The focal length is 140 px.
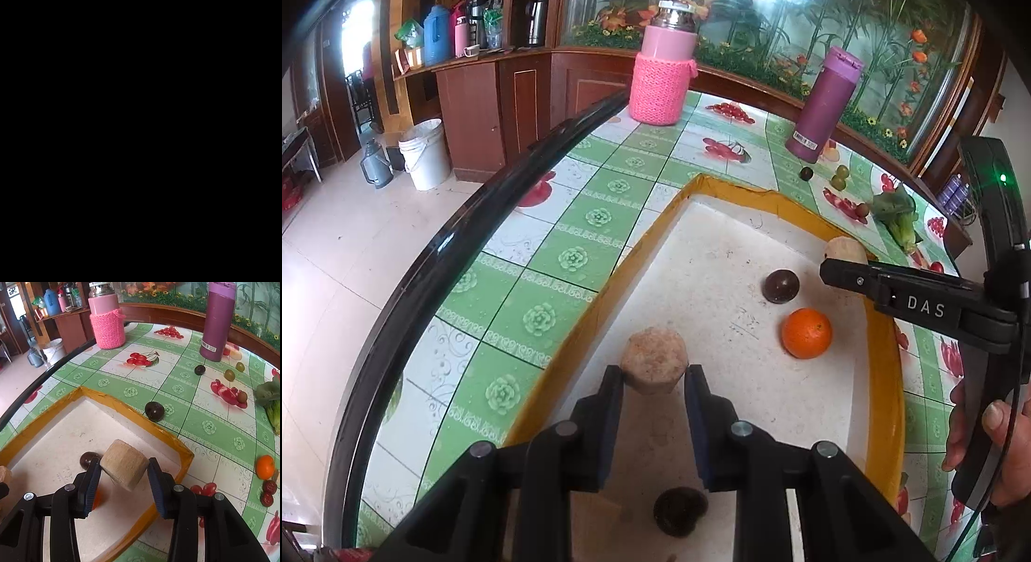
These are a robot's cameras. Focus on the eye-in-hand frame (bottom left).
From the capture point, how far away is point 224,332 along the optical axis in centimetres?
22.9

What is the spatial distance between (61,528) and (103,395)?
15.5 centimetres

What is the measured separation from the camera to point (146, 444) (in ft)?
0.572

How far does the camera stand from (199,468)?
6.25 inches

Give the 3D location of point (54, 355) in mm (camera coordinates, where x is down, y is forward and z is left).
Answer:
(-837, 1361, 1025)

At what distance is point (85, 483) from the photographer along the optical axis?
0.077 metres

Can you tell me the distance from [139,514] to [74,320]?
4.884ft

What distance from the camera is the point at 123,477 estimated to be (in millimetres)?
96

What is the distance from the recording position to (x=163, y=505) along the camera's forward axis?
0.067 meters

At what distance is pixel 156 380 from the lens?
9.69 inches

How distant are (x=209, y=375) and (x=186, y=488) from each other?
0.261m

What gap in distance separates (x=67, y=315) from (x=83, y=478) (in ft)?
4.931

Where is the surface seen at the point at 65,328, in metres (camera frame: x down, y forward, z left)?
(-0.998, 1.093, 0.744)

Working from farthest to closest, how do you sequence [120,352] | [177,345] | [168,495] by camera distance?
[177,345] > [120,352] > [168,495]

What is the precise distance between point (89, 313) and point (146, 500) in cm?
142.3

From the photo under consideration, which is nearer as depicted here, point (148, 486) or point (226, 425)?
point (148, 486)

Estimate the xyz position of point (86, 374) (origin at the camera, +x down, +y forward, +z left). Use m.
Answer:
(-0.099, 0.264, 0.108)

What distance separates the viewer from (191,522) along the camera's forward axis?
0.163ft

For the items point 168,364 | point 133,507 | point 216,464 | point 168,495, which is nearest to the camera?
point 168,495

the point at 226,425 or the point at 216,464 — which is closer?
the point at 216,464

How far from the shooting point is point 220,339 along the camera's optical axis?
247 mm

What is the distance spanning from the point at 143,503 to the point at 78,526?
0.080m

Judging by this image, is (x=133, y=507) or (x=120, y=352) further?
(x=120, y=352)
